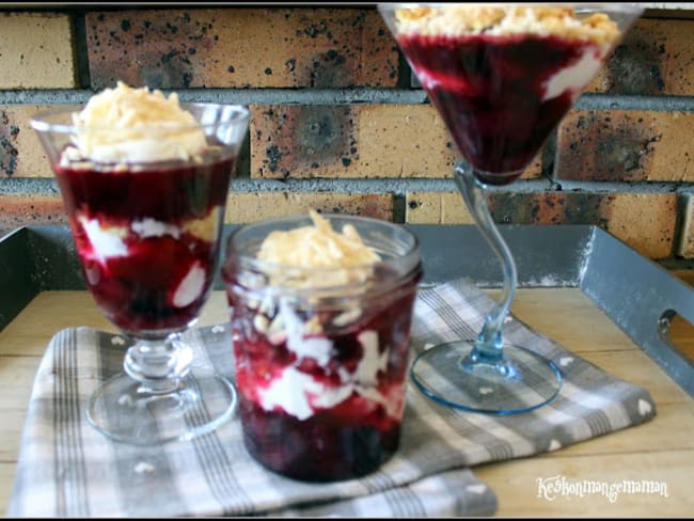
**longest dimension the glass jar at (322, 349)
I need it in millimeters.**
118 millimeters

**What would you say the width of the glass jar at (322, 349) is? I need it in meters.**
0.078 meters

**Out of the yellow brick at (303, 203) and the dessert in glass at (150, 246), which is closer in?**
the dessert in glass

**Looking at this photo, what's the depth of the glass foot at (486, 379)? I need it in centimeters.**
60.5 centimeters

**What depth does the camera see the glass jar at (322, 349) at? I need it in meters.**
0.493 meters

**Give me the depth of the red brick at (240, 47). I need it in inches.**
28.1 inches

